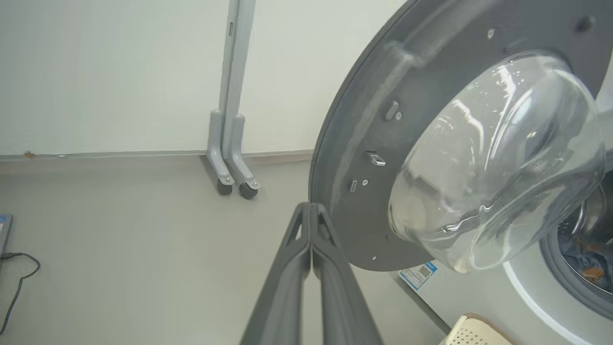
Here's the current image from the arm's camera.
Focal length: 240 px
Depth to pixel (449, 85), please. (Unit: centimeters) Just the number.
=> 12.9
Depth to pixel (291, 173), please. (Unit: centimeters) Just the number.
=> 77.5
Report the point-to-point distance between pixel (449, 85) and pixel (291, 173). (Unit: centimeters) Just the number.
=> 66.1
